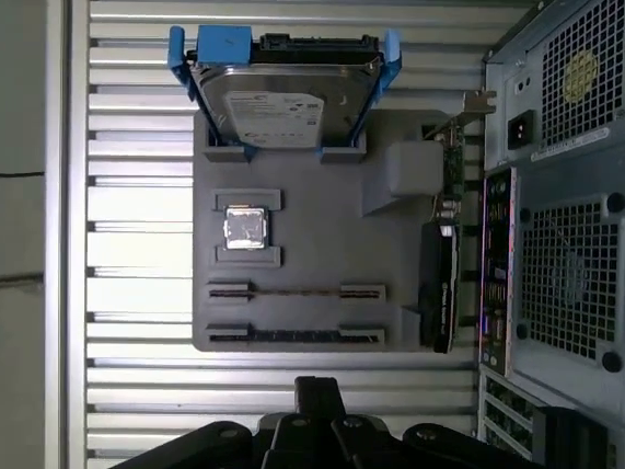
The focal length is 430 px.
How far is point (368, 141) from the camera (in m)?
0.36
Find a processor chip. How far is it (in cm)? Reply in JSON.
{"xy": [244, 229], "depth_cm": 35.2}
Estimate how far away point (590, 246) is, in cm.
23.7
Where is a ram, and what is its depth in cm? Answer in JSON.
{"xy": [297, 335], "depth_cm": 36.3}
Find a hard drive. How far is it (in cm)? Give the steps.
Position in the image: (286, 99)
Endpoints: (184, 85), (383, 91)
Apparent size = √((383 - 184)² + (91 - 85)²) = 199 px
Real size ≈ 11.1 cm
Distance = focal length × real size / apparent size = 430 × 11.1 / 199 = 24.0 cm
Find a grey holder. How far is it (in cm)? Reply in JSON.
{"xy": [320, 247], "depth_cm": 36.4}
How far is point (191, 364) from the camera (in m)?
0.37
